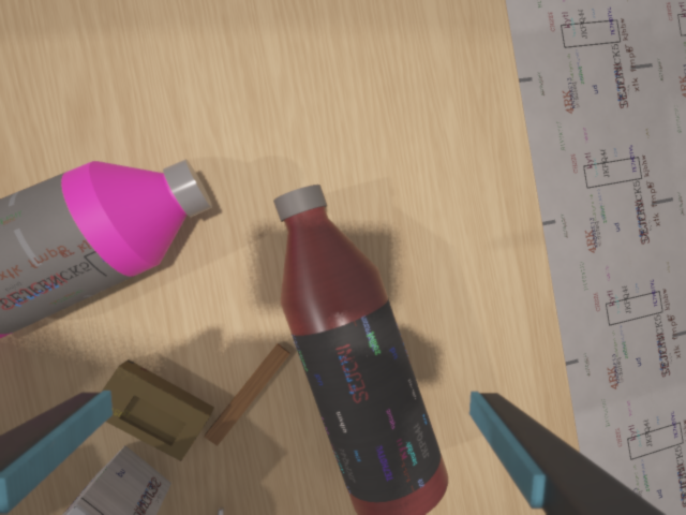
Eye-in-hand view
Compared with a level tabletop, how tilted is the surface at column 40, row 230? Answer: about 3 deg
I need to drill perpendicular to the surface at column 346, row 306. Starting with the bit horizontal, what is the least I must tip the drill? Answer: about 86 deg
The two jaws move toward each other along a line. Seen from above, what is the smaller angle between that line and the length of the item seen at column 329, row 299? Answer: about 70 deg
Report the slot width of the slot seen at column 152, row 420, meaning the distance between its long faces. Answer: about 16 mm
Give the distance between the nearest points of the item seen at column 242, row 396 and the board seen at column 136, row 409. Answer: about 4 mm
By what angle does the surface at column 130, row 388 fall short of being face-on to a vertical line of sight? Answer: about 1 deg
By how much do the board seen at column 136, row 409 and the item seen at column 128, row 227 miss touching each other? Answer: about 44 mm
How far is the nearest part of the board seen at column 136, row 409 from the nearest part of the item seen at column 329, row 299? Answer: about 66 mm
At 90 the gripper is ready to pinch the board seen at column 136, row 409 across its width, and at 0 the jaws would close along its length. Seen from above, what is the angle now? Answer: about 32 deg
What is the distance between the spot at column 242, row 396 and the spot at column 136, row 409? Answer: about 63 mm
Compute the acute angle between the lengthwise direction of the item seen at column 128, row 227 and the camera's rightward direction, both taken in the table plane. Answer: about 26 deg
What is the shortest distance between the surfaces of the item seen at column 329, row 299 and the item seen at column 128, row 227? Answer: about 35 mm
